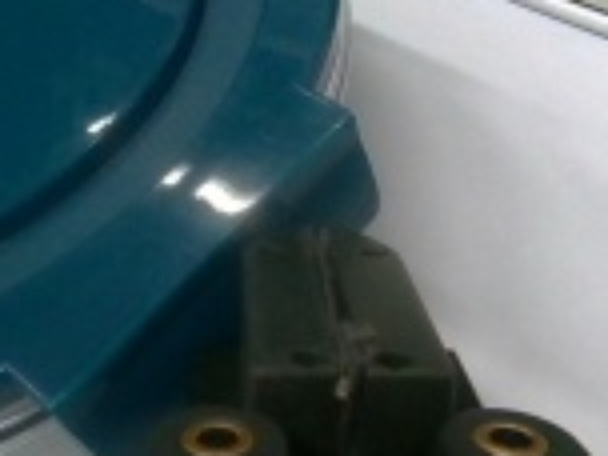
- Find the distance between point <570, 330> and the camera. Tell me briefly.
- About 6.4 inches.
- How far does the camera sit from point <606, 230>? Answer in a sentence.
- It's about 6.9 inches away.
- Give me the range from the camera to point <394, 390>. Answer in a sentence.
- It's 3.0 inches away.
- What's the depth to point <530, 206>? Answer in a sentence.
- The depth is 7.1 inches.
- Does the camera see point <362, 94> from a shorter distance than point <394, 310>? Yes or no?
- no
